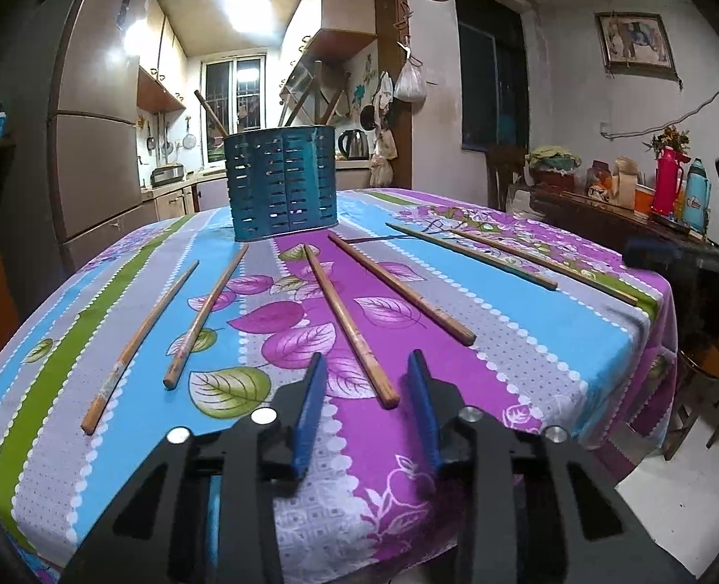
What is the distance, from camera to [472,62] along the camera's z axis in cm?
132.0

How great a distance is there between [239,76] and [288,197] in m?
3.518

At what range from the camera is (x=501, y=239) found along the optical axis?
0.313 m

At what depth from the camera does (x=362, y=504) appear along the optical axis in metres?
0.072

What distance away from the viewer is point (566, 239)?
330 millimetres

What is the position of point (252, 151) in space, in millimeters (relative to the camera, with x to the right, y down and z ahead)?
(-131, -170, 305)

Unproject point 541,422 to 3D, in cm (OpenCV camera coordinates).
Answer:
(7.3, 5.3, 9.2)

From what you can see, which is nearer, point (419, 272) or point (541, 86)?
point (419, 272)

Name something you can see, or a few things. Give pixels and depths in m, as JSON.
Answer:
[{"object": "blue slotted utensil holder", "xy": [283, 182], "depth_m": 0.336}, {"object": "electric kettle", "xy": [354, 144], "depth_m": 1.656}, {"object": "wooden chopstick", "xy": [350, 326], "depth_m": 0.159}]

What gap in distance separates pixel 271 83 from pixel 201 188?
4.973ft

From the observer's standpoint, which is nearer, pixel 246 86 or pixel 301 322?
pixel 301 322

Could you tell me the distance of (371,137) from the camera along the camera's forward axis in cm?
156.6

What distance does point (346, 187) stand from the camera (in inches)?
63.90

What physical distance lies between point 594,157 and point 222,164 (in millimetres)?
3643

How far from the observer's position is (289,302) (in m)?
0.197

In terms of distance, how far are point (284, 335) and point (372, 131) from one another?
1.654m

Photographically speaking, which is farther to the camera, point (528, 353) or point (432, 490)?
point (528, 353)

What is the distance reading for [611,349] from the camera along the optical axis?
12.2cm
